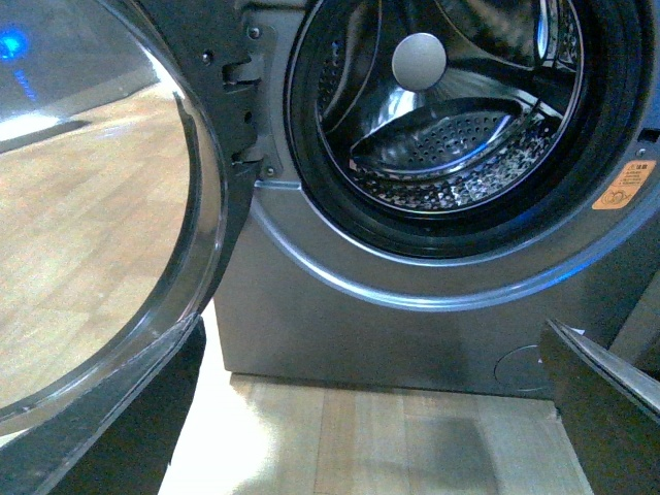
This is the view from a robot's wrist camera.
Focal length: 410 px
the machine at pixel (413, 330) camera range ... 62.2 cm
depth at the spot at pixel (145, 51) ... 24.0 cm
closer to camera (the spot at pixel (464, 55) vs the spot at pixel (271, 172)) ... the spot at pixel (271, 172)
range the machine at pixel (413, 330) to the drum at pixel (454, 155) ... 40.1 cm
range to the drum at pixel (454, 155) ... 83.3 cm
